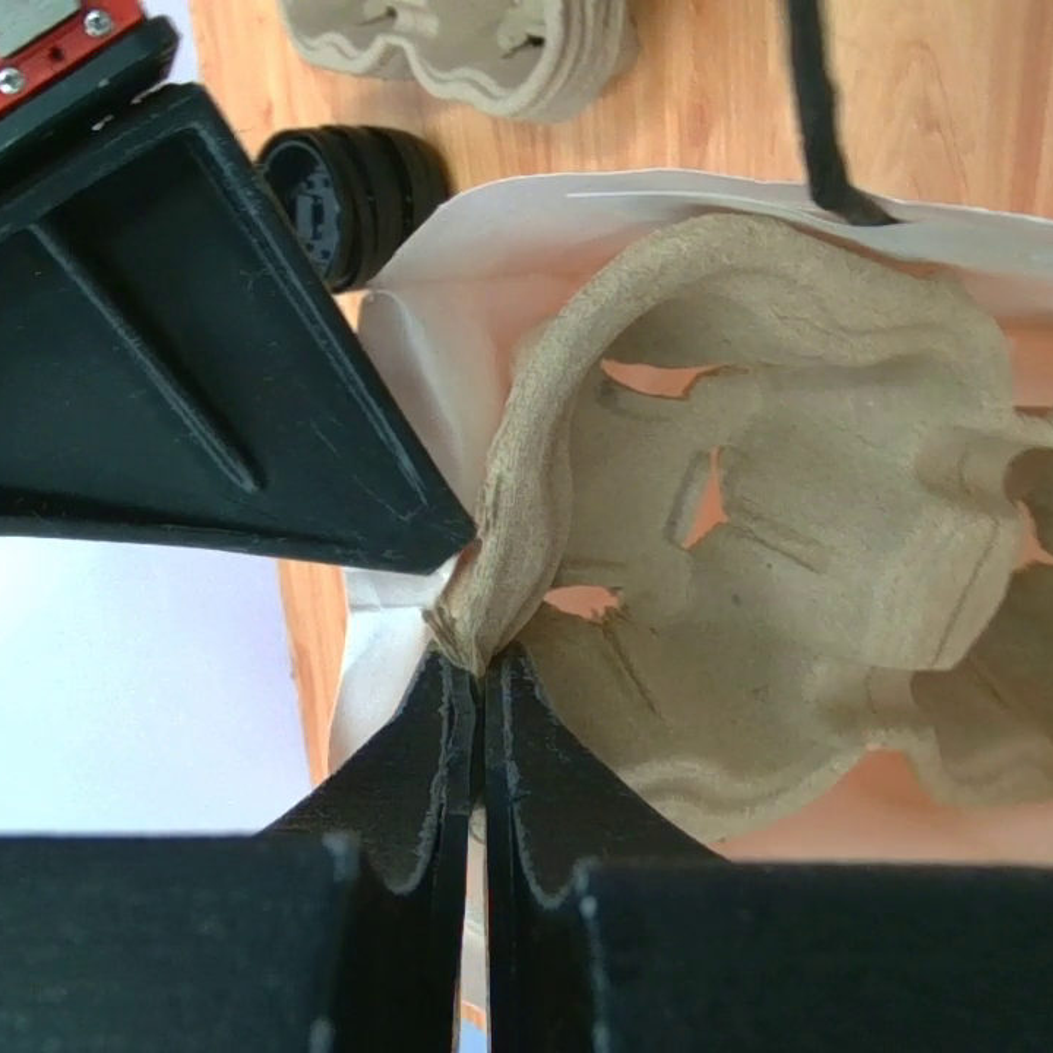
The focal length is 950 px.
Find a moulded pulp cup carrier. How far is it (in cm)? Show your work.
Location: (856, 549)
Edge pixels: (764, 825), (950, 281)
Apparent span = √((950 − 764)² + (825 − 281)²) = 575 px
Actual span ≈ 8.8 cm
Depth = focal length × actual span / apparent span = 950 × 8.8 / 575 = 14.5 cm
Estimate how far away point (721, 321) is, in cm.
13.7
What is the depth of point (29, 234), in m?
0.114
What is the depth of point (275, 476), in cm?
14.0
